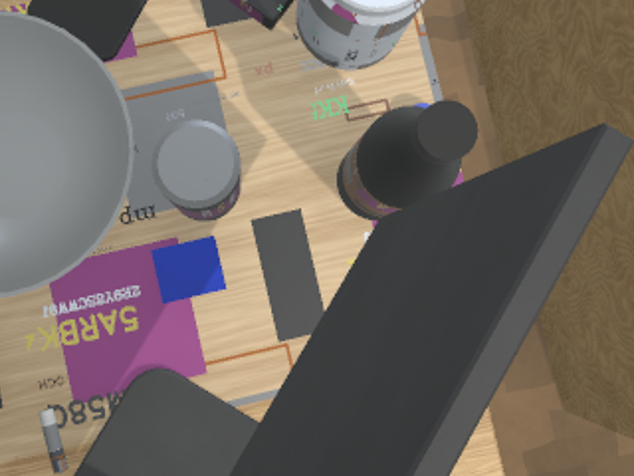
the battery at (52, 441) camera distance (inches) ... 24.8
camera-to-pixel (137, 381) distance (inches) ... 25.0
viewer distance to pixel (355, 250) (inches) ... 26.1
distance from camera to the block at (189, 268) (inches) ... 24.7
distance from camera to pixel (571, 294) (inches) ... 54.1
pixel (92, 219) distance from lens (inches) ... 24.4
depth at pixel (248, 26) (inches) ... 26.1
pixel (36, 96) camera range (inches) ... 25.2
